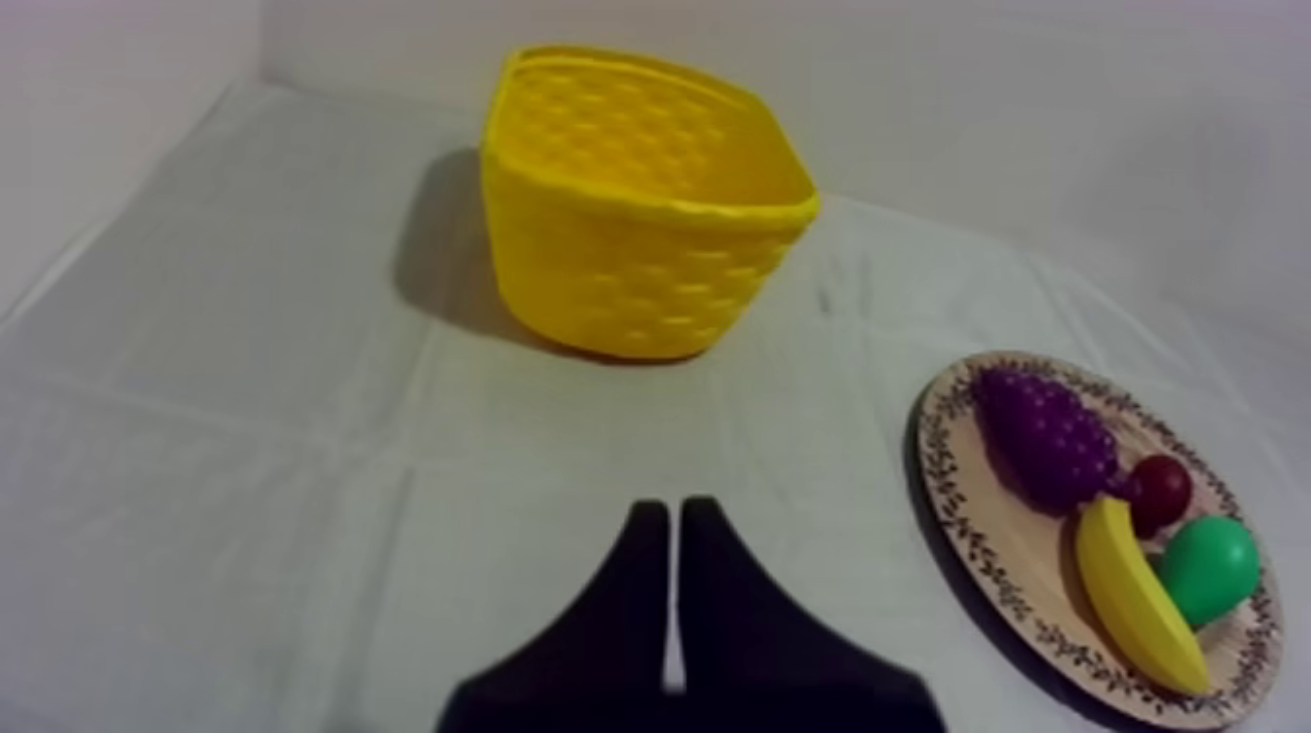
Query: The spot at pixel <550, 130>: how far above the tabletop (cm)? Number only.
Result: 5.0
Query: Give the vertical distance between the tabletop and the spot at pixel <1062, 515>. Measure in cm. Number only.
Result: 0.0
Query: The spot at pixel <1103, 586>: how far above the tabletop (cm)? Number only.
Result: 2.1
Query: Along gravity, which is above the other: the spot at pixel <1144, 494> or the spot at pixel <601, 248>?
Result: spot at pixel <601, 248>
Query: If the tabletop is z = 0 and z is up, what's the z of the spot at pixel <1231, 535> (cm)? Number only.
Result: 6.2
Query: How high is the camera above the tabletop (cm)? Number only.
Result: 28.0
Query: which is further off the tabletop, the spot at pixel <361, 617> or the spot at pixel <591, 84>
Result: spot at pixel <591, 84>
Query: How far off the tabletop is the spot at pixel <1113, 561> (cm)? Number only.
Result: 3.3
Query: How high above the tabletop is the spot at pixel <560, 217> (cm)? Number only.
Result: 9.3
